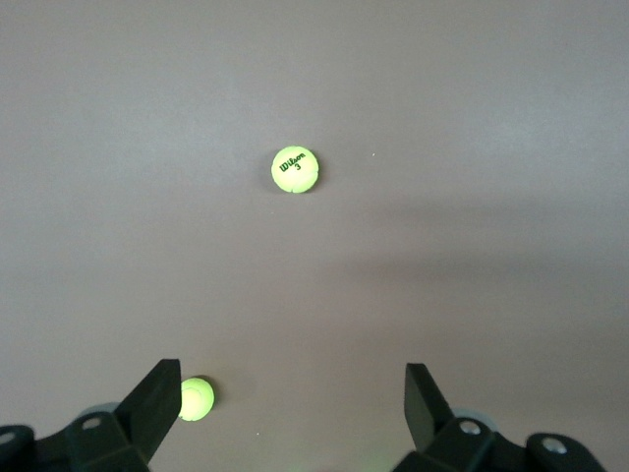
Does the robot need to move its hand up or down, as its camera sees things, to point at the ball at (x=296, y=166)?
Answer:
up
Tell me how much farther the gripper must advance to line up with the ball at (x=296, y=166). A rough figure will do.
Answer:
39 cm
